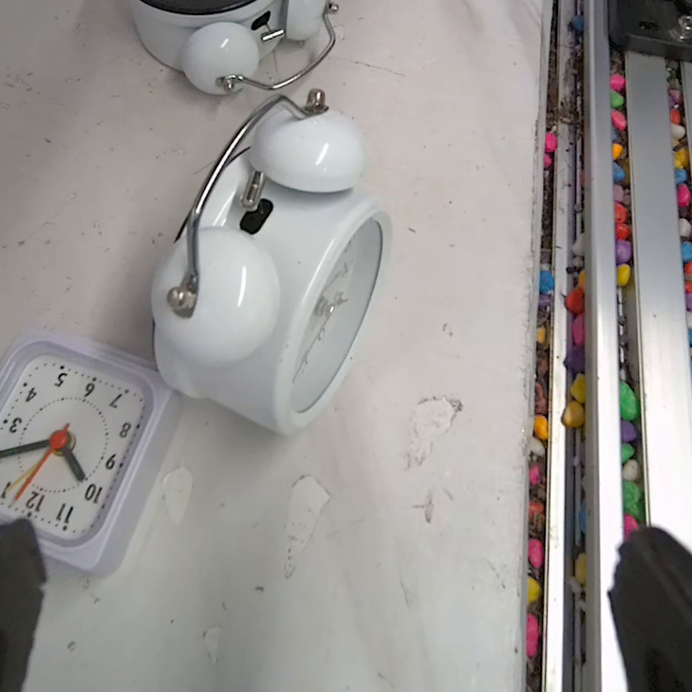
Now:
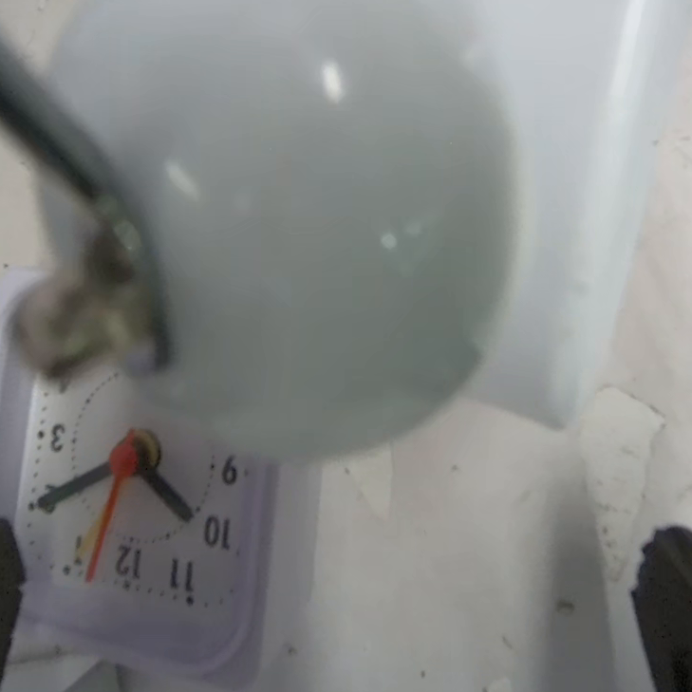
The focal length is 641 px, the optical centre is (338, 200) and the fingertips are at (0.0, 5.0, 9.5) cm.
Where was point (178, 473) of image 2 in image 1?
[83, 455]
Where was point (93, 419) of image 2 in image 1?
[42, 418]
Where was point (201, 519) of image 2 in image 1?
[86, 484]
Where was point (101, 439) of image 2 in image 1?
[45, 428]
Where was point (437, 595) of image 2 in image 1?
[192, 574]
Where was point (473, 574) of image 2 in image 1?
[215, 565]
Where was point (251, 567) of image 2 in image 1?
[108, 514]
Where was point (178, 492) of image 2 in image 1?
[81, 465]
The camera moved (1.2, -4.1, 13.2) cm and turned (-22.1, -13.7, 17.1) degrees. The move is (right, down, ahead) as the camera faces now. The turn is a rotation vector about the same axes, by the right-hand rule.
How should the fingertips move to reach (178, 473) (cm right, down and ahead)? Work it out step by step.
In image 1: (83, 455)
Lens distortion: small
Without the rotation = (83, 455) rotated by (22.1, 13.7, -17.1) degrees = (300, 225)
Disparity in y = 225 − 473 = -248 px
Pixels from centre = 225 − 200 = 25 px
Depth = (focal length × move down − pixels from centre × move ahead) / disparity = (641 × (-4.1) − 25 × 13.2) / (-248) = (-2628.1 − 330) / (-248) = -2958.1 / (-248) = 11.9 cm
Right of the camera ≈ -3.0 cm
Down from the camera ≈ 4.7 cm
From the fingertips = (right, down, depth) − fingertips = (-3.0, 4.7, 11.9) − (0.0, 5.0, 9.5) = (-3.0, -0.3, 2.4) cm
Between the fingers? no
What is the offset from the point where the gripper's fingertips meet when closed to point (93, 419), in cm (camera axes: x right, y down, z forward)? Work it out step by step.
In image 1: (42, 418)
Lens distortion: small
Without the rotation = (42, 418) rotated by (22.1, 13.7, -17.1) degrees = (256, 205)
Disparity in y = 205 − 419 = -214 px
Pixels from centre = 205 − 200 = 5 px
Depth = (focal length × move down − pixels from centre × move ahead) / disparity = (641 × (-4.1) − 5 × 13.2) / (-214) = (-2628.1 − 66) / (-214) = -2694.1 / (-214) = 12.6 cm
Right of the camera ≈ -4.8 cm
Down from the camera ≈ 4.0 cm
From the fingertips = (right, down, depth) − fingertips = (-4.8, 4.0, 12.6) − (0.0, 5.0, 9.5) = (-4.8, -1.0, 3.1) cm
Between the fingers? no
